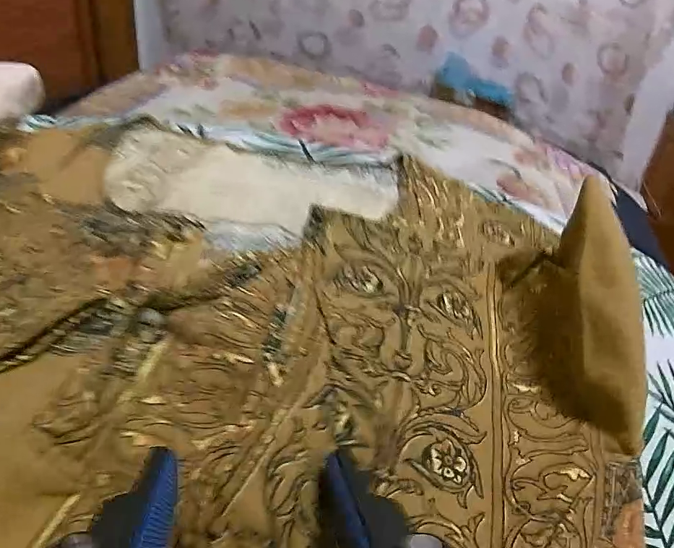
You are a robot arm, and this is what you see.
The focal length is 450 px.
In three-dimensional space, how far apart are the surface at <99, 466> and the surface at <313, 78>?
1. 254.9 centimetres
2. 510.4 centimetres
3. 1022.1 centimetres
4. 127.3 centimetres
4
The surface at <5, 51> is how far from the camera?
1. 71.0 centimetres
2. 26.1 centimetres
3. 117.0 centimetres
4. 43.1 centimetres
1
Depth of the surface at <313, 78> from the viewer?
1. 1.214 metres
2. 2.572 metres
1
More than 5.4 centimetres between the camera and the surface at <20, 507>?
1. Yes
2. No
1
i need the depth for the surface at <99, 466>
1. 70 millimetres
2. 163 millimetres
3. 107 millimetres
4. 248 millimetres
3
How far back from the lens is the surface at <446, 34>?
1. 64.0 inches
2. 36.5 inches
1
